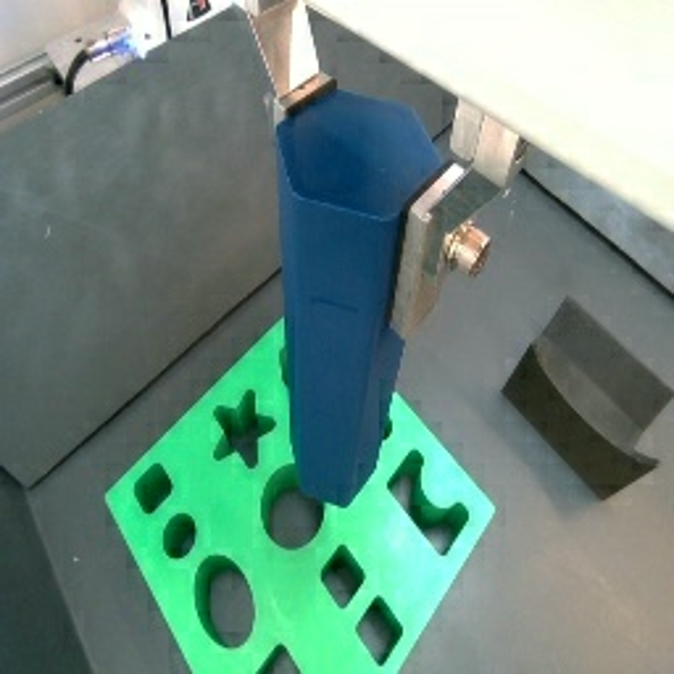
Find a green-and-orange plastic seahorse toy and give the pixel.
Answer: I don't see the green-and-orange plastic seahorse toy anywhere in the frame.
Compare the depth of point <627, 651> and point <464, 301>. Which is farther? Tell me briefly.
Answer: Point <464, 301>.
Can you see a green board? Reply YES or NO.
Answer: YES
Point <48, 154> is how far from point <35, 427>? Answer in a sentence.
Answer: They're about 0.182 metres apart.
